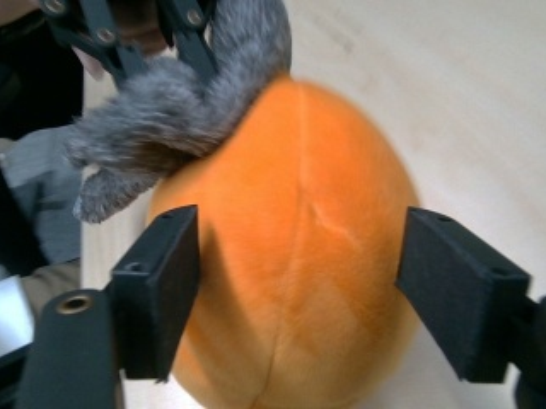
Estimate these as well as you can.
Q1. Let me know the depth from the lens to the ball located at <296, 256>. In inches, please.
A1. 4.4 in

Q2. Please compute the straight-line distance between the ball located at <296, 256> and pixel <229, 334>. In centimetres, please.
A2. 3.1 cm

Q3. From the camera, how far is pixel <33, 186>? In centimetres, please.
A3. 134.3 cm

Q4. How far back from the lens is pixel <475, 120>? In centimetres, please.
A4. 26.5 cm

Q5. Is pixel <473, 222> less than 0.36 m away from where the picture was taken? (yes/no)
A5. Yes

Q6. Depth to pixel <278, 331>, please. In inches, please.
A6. 4.3 in

